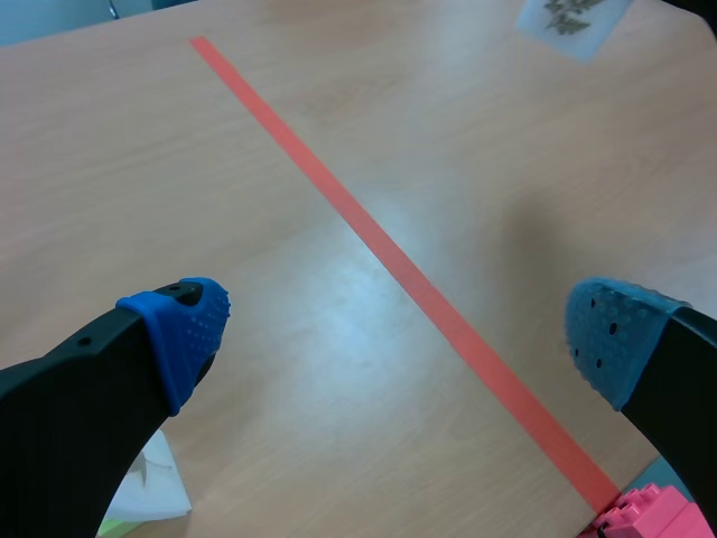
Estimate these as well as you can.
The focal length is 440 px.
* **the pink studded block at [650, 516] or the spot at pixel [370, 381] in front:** the pink studded block at [650, 516]
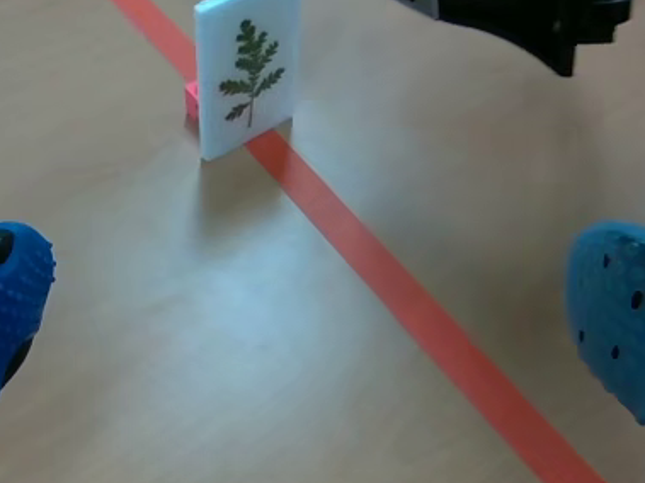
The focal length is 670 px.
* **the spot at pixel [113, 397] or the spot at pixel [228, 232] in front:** the spot at pixel [113, 397]
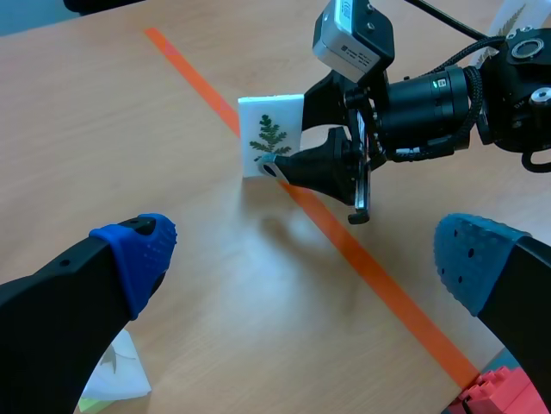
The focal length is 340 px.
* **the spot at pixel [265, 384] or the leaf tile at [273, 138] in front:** the spot at pixel [265, 384]
